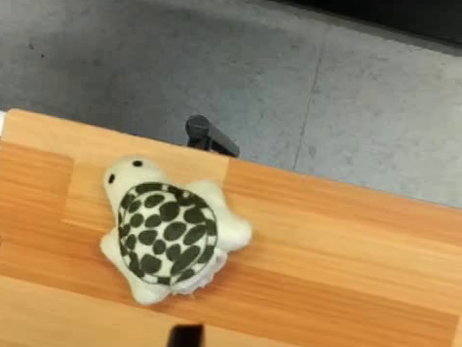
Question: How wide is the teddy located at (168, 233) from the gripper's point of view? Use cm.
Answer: ~6.1 cm

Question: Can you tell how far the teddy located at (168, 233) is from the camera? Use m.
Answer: ~0.320 m

